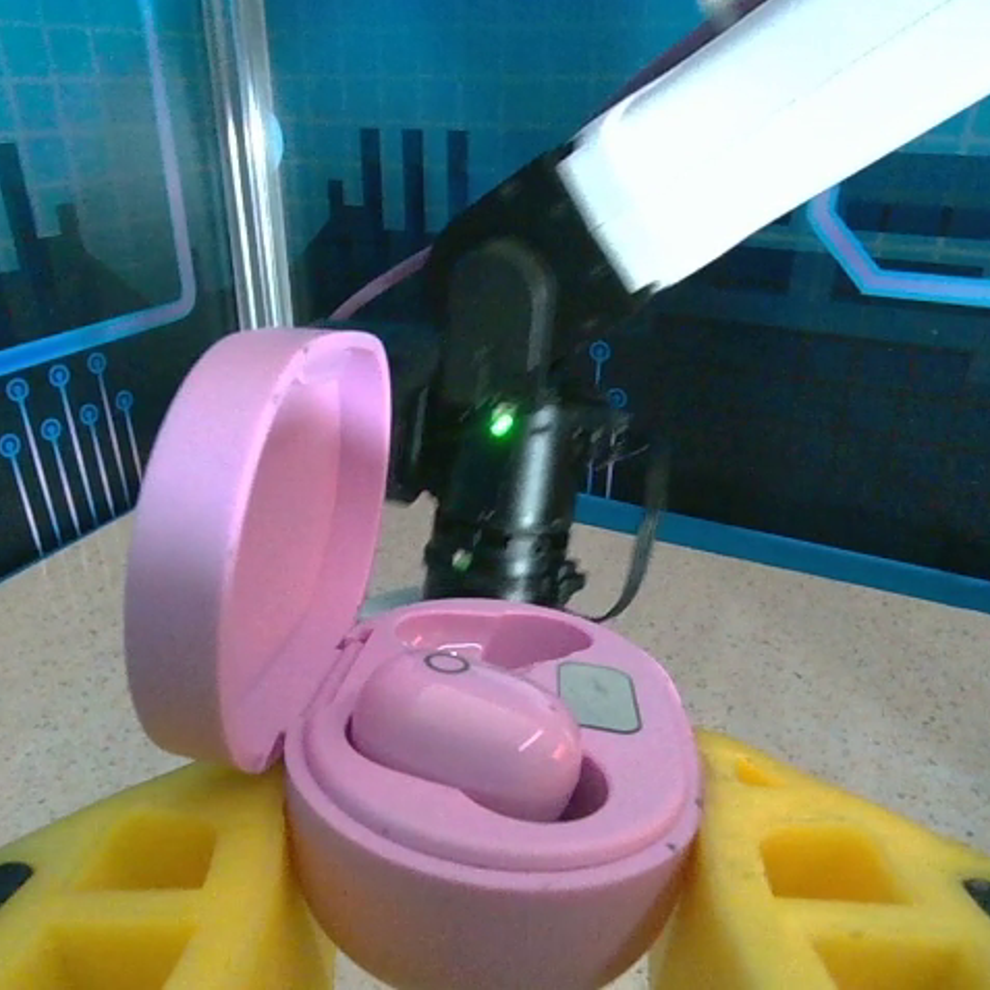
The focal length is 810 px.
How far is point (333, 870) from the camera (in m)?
0.063
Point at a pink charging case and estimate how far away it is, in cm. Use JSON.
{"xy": [443, 891], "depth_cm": 5.9}
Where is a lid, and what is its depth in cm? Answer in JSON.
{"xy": [262, 424], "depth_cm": 5.9}
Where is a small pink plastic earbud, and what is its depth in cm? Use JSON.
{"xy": [443, 719], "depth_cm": 6.7}
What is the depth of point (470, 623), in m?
0.099
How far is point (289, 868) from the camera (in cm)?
6.6
